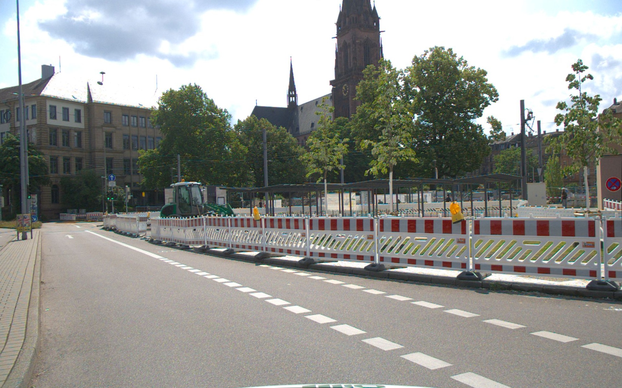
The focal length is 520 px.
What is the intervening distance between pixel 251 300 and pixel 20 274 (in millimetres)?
6492

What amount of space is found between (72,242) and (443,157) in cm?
5956

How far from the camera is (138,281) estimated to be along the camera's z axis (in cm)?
1082

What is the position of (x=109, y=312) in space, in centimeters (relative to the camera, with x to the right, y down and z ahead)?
(-292, 164, 739)

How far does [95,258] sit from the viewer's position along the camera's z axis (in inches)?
644

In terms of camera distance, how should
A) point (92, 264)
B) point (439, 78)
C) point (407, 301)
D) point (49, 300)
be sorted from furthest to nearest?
point (439, 78) → point (92, 264) → point (49, 300) → point (407, 301)

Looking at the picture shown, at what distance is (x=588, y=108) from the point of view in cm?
1679

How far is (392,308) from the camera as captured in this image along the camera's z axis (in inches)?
279

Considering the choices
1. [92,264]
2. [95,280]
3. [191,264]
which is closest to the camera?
[95,280]

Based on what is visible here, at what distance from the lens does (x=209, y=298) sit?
321 inches

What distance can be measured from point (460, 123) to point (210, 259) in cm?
5790

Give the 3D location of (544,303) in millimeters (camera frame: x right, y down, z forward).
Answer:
(3239, 1519, 7417)

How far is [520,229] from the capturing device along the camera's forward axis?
9.05 meters

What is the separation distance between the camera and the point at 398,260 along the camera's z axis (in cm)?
1075

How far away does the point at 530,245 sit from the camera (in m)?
18.0

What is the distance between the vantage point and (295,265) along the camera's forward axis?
1267cm

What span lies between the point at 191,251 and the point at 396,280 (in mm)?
10231

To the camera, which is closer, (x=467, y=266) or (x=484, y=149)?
(x=467, y=266)

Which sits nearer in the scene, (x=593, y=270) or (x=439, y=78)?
(x=593, y=270)

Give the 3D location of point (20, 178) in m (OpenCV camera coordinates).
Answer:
(-42.72, -1.68, 75.52)

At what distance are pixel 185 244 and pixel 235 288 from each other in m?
11.5

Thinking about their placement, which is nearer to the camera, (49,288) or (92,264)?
(49,288)

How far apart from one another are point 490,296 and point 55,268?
425 inches
